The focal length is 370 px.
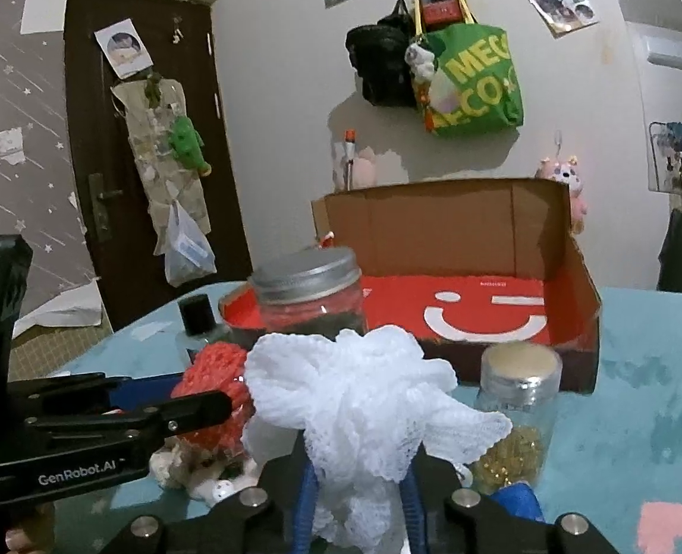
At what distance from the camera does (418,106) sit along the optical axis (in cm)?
108.8

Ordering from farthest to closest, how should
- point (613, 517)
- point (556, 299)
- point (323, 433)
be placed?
point (556, 299) > point (613, 517) > point (323, 433)

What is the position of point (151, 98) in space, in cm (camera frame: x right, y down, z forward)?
(-76.9, -76.5, 122.9)

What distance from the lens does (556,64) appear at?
36.29 inches

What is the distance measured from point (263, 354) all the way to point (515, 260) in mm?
432

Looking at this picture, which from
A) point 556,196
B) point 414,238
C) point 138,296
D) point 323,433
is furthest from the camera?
point 138,296

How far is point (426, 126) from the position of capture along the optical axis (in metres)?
1.088

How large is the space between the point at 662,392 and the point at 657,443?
6.6cm

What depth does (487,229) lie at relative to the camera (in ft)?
1.534

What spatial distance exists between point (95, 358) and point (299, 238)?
4.030 ft

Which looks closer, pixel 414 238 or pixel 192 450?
pixel 192 450

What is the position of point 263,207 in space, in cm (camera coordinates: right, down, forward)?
(-36.4, -33.7, 168.8)

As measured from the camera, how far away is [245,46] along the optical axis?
1435mm

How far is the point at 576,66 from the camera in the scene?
0.887m

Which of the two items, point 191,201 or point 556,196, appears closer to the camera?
point 556,196

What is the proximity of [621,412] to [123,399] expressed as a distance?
32.9 centimetres

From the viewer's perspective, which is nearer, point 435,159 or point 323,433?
point 323,433

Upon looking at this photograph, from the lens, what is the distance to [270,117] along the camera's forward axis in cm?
151.2

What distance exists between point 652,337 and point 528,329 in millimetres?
143

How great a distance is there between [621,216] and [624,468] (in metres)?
1.191

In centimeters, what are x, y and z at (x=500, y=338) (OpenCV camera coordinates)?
(15.2, 5.5, 32.1)

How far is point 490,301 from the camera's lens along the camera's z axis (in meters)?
0.413

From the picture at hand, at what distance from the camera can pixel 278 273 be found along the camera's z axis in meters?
0.187
